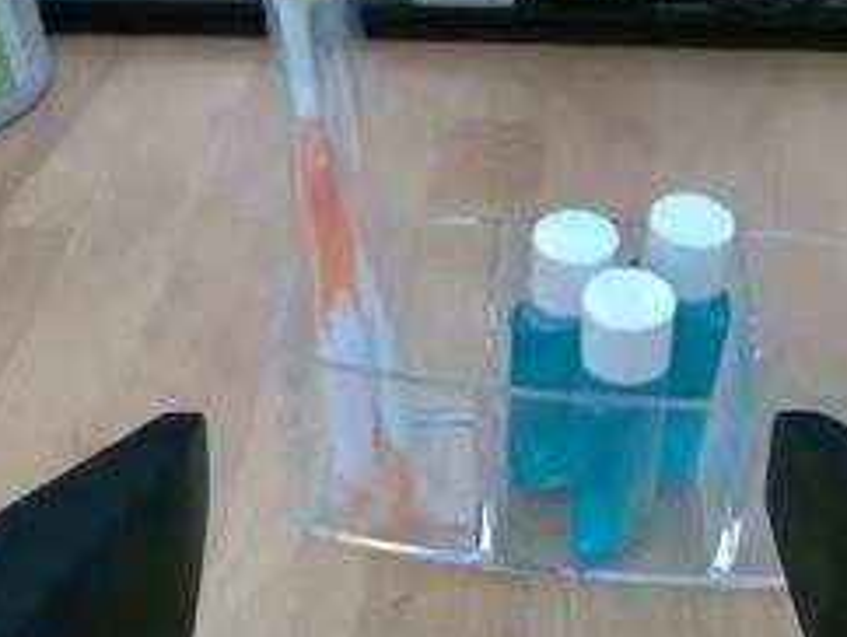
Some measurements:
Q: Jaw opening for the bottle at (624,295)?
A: From the image, the width of the bottle at (624,295) is estimated at 0.9 inches.
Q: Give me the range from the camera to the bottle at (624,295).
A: The scene depth at the bottle at (624,295) is 10.8 inches.
